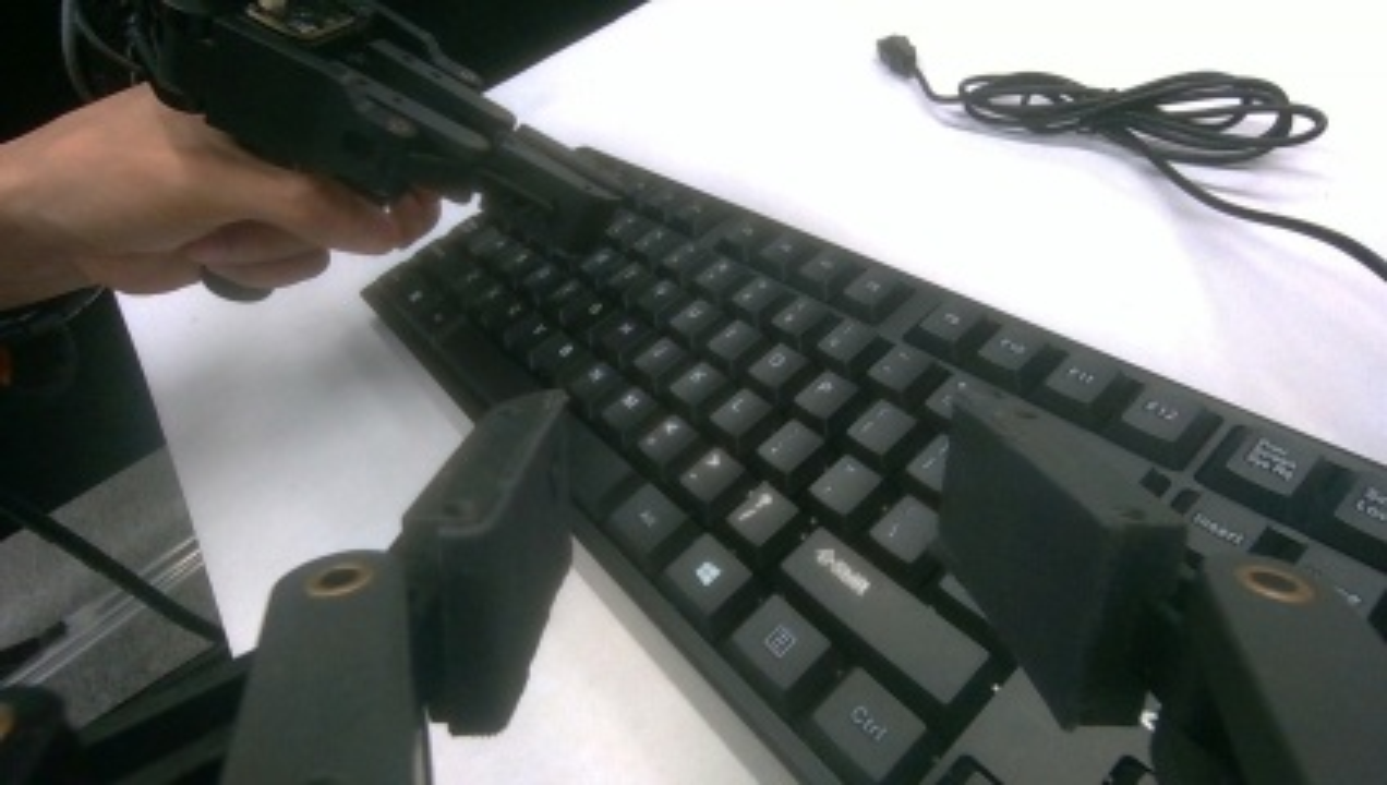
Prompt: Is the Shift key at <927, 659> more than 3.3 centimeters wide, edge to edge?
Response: No

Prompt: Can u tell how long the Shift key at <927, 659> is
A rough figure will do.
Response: 4 centimeters

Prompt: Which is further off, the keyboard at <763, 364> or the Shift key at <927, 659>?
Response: The keyboard

